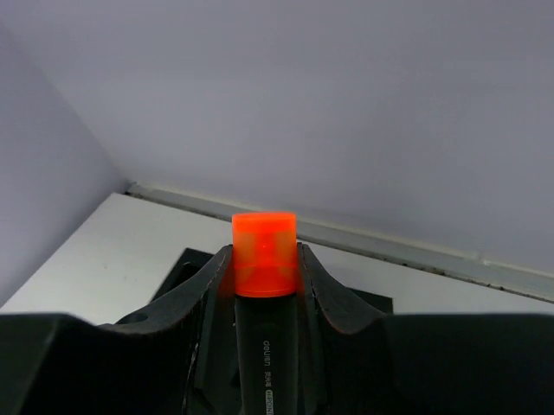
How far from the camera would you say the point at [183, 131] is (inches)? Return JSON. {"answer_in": 18.1}
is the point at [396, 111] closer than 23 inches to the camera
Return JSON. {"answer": true}
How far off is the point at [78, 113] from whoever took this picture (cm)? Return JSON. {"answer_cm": 57.2}
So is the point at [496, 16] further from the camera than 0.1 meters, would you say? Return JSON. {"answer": true}
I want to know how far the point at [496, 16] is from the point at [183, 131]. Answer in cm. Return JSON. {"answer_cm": 36.6}
